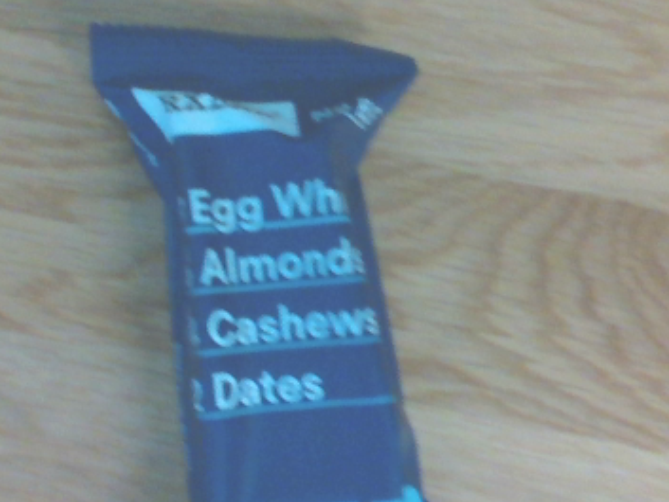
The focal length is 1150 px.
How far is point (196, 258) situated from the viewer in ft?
0.694

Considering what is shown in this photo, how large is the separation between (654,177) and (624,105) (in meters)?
0.017

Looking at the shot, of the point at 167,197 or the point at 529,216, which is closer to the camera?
the point at 167,197

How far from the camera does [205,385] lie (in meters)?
0.210

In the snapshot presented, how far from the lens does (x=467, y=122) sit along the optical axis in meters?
0.250

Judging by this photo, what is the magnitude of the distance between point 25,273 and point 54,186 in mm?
19

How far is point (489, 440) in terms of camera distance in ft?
0.791

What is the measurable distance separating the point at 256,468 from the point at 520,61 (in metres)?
0.108

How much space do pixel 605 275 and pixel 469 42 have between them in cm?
5.9

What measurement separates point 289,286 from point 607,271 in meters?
0.077

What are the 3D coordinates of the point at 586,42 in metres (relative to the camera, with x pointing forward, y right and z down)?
(0.258, 0.056, -0.046)

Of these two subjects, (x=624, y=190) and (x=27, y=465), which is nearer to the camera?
(x=27, y=465)

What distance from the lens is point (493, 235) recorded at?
248 millimetres

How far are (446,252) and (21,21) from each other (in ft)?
0.331

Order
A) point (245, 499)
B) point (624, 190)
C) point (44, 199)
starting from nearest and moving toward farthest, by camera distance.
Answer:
point (245, 499), point (44, 199), point (624, 190)

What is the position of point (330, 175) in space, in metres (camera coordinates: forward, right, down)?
(0.213, -0.001, -0.014)

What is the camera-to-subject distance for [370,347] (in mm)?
214

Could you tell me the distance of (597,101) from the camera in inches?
10.09

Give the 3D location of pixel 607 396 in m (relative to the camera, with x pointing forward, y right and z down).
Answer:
(0.247, 0.058, 0.031)

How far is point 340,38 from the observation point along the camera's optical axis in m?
0.248

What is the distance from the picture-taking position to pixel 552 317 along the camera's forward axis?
9.74 inches

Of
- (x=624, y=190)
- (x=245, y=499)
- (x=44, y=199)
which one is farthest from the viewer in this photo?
(x=624, y=190)

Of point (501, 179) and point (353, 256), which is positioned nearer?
point (353, 256)
